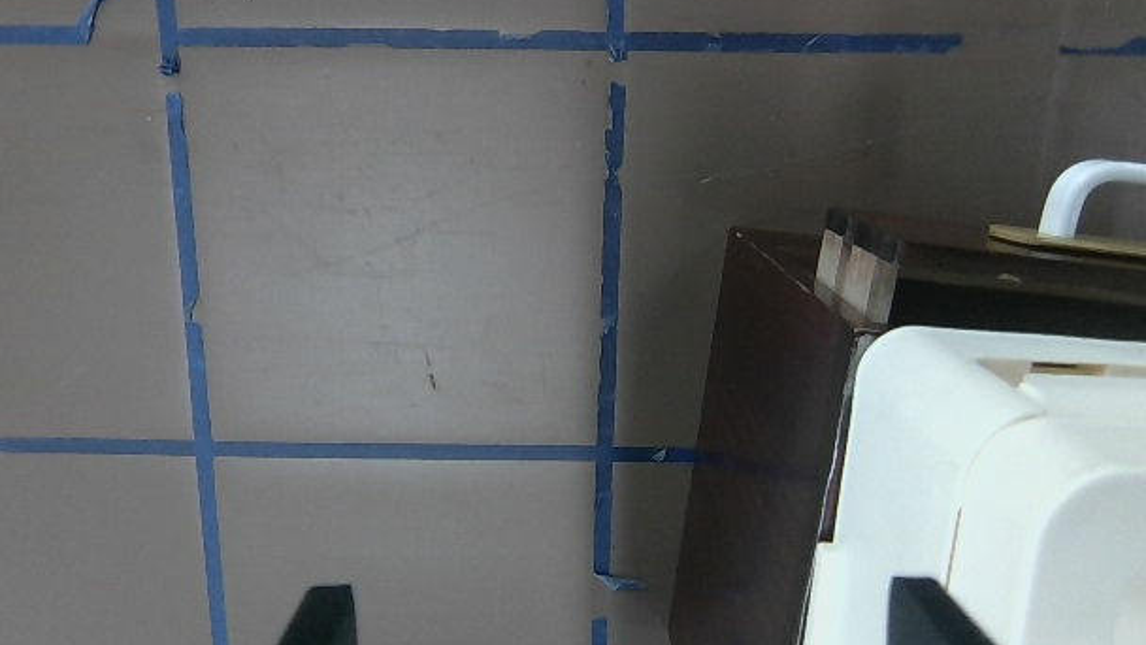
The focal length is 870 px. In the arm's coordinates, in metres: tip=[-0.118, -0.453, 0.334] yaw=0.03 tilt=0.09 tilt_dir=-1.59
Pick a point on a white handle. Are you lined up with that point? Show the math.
White handle: at (1084, 176)
Where the gripper would land: (576, 274)
Error right in the image ≈ 0.208 m
Error up in the image ≈ 0.059 m
Image right, in the arm's axes = (cos(yaw), sin(yaw)) = (cos(0.03), sin(0.03)) = (1.000, 0.030)
Image up, in the arm's axes = (-sin(yaw), cos(yaw)) = (-0.030, 1.000)
Move = error right × image right + error up × image up = 0.208 × (1.000, 0.030) + 0.059 × (-0.030, 1.000) = (0.206, 0.065) m
New position = tip + move = (-0.118, -0.453) + (0.206, 0.065) = (0.088, -0.388) m
Length of the move = √(0.206² + 0.065²) = 0.216 m
Lined up (within 0.02 m)? 0.216 ≥ 0.02, so no
